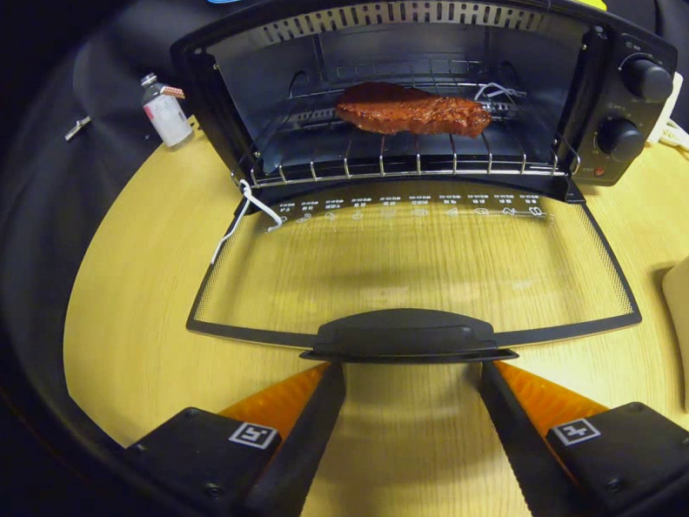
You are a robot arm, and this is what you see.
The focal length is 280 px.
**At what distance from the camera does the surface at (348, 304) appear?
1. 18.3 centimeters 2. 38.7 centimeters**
1. 18.3 centimeters

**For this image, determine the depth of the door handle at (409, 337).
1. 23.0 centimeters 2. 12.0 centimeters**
2. 12.0 centimeters

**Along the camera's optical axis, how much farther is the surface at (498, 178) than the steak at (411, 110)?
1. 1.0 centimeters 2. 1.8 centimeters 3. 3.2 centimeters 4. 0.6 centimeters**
3. 3.2 centimeters

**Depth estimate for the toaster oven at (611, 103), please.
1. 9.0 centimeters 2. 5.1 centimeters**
1. 9.0 centimeters

